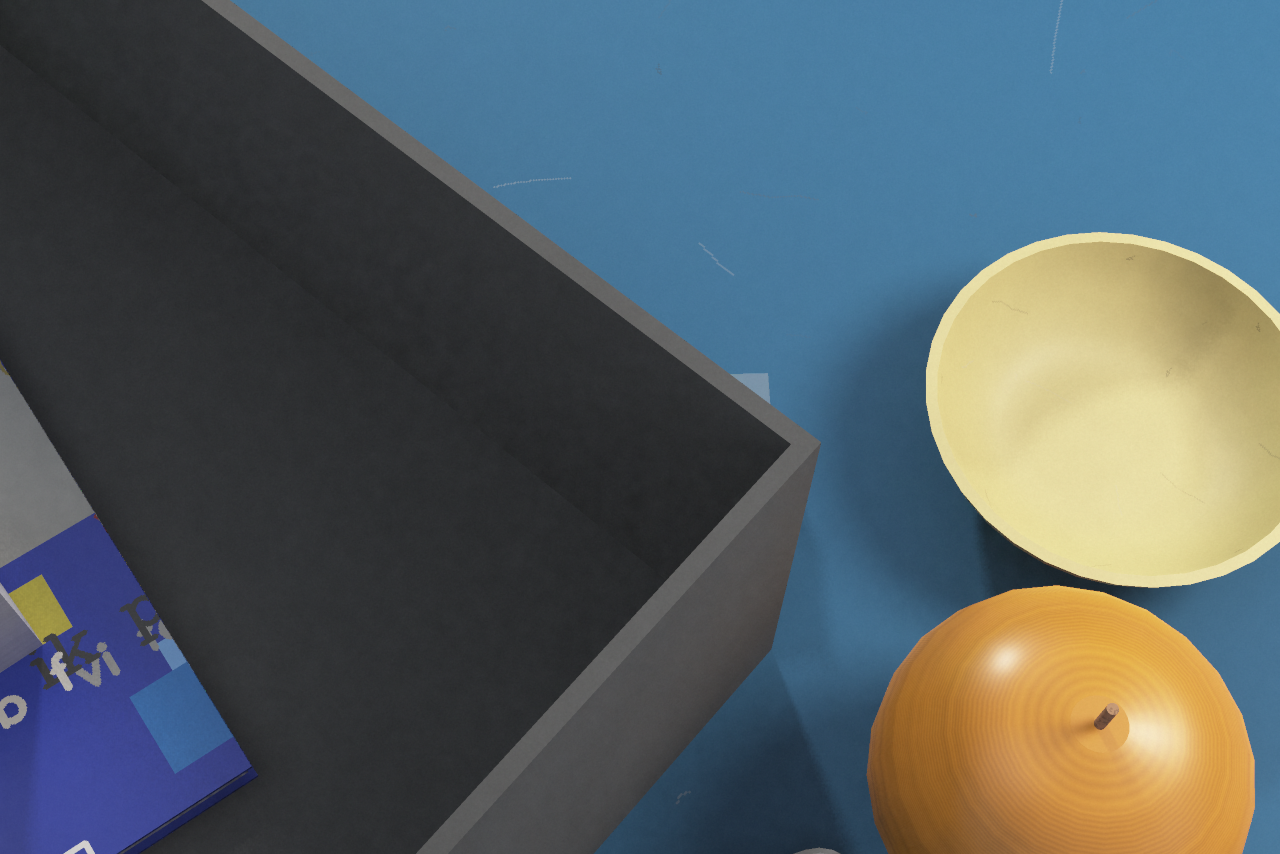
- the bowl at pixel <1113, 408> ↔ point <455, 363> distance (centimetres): 18
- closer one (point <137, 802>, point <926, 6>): point <137, 802>
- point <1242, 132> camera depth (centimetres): 51
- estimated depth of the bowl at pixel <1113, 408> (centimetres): 46
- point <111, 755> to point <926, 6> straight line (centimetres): 32
